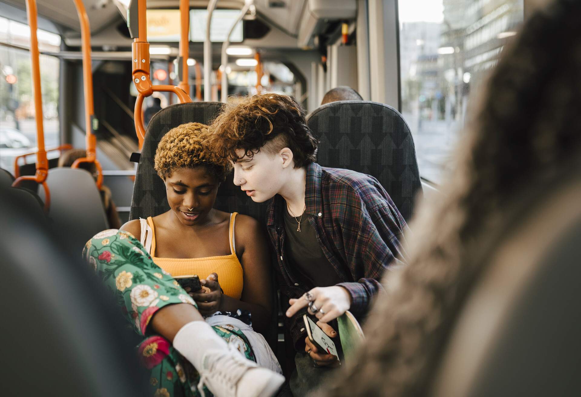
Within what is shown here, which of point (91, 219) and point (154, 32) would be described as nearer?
point (91, 219)

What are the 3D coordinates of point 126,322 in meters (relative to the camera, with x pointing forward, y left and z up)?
(1.05, 0.39, -0.29)

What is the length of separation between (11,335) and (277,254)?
880 millimetres

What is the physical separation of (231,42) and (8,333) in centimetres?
640

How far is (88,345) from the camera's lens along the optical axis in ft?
2.04

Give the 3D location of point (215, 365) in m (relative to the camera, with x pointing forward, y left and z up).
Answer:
(0.87, 0.15, -0.33)

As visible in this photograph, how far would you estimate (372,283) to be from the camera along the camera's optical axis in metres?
1.06

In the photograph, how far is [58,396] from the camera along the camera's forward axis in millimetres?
598

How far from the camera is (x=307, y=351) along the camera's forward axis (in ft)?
4.05

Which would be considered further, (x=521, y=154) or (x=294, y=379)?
(x=294, y=379)

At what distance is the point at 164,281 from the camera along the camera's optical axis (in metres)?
1.03

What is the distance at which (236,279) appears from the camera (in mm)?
1413

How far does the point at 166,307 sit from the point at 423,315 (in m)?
0.67

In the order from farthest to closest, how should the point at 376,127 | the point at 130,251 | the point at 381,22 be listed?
the point at 381,22, the point at 376,127, the point at 130,251

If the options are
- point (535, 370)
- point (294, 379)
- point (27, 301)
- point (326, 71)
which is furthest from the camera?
point (326, 71)

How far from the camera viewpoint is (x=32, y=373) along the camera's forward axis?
1.97 ft

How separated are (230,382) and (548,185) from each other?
66 centimetres

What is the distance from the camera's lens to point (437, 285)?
456 mm

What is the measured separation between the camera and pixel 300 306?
0.95 meters

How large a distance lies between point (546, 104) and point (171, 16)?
6330 mm

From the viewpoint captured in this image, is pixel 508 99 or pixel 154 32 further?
pixel 154 32

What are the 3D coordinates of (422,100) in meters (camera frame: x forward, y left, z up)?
(2.55, -0.76, 0.56)

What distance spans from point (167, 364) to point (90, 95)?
324 centimetres
